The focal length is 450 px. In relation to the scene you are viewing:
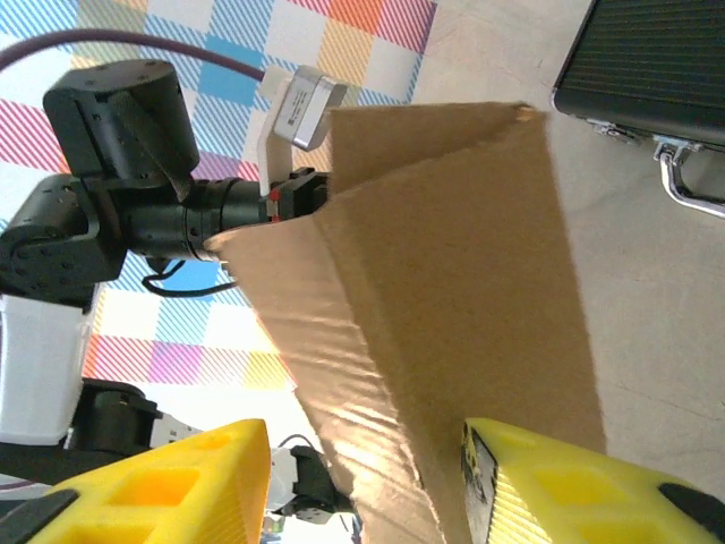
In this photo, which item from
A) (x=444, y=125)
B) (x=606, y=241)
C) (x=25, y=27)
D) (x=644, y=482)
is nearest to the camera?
(x=644, y=482)

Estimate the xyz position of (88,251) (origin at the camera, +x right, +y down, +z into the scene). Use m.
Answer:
(-0.165, -0.014, 0.272)

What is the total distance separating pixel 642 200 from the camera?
33.6cm

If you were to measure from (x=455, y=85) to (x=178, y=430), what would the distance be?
57.1 centimetres

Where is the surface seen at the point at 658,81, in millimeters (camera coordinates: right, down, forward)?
(185, -118, 271)

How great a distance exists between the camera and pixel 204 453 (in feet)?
0.25

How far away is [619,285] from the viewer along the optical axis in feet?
1.12

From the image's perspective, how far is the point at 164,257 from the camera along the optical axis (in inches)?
12.13

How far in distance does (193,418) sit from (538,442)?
2.948ft

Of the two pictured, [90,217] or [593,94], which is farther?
[593,94]

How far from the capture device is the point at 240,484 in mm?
79

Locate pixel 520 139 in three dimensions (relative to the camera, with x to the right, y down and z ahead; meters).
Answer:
(0.034, -0.028, 0.091)

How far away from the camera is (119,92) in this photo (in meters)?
0.23

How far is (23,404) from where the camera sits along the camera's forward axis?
35.6 centimetres

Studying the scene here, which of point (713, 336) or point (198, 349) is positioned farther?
point (198, 349)

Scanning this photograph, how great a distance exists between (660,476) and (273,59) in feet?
2.57

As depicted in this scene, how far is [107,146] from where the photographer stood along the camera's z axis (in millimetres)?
251

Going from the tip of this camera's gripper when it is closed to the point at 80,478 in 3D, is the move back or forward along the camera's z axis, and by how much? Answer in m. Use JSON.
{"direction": "back", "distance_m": 0.025}

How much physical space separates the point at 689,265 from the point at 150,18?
74.5 cm

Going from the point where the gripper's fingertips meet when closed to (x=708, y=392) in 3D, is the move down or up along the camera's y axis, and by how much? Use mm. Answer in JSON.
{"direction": "down", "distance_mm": 39}

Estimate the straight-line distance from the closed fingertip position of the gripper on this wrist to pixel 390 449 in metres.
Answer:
0.01

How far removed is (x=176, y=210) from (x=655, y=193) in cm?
34.0

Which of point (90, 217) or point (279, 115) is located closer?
point (279, 115)

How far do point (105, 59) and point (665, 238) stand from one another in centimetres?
73.9

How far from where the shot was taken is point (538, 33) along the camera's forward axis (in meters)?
0.48

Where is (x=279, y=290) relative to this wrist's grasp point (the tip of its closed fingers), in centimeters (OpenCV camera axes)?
(-1.8, -3.1, 0.4)

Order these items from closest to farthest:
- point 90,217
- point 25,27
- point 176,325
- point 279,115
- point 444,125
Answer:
point 444,125
point 279,115
point 90,217
point 25,27
point 176,325
